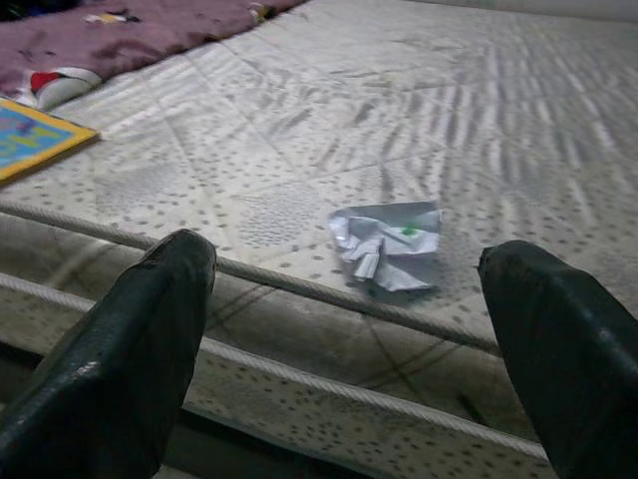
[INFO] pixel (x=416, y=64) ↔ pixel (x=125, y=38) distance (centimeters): 53.3
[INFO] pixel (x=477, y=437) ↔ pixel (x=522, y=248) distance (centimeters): 25.1
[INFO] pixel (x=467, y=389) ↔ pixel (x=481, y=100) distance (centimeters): 50.6
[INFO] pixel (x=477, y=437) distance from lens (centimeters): 28.7
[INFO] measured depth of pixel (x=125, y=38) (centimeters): 71.3
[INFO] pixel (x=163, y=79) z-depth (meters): 0.678
